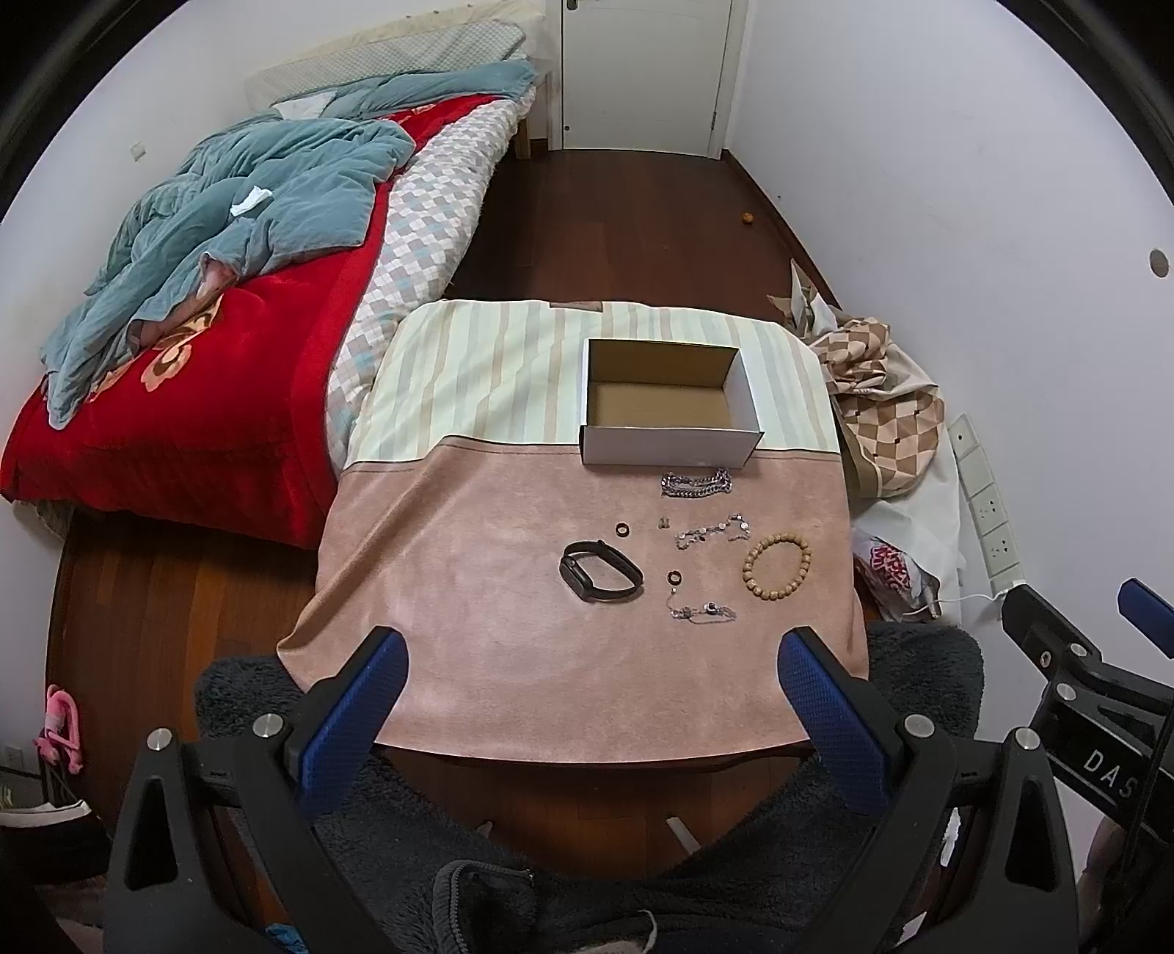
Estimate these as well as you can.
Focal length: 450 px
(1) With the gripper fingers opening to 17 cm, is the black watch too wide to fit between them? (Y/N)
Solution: N
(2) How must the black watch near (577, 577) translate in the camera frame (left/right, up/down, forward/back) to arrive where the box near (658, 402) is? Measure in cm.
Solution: 9.2 cm right, then 18.6 cm up, then 10.2 cm forward
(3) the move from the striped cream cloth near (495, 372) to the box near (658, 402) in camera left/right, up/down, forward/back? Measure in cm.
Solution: 19.5 cm right, then 4.1 cm down, then 1.0 cm back
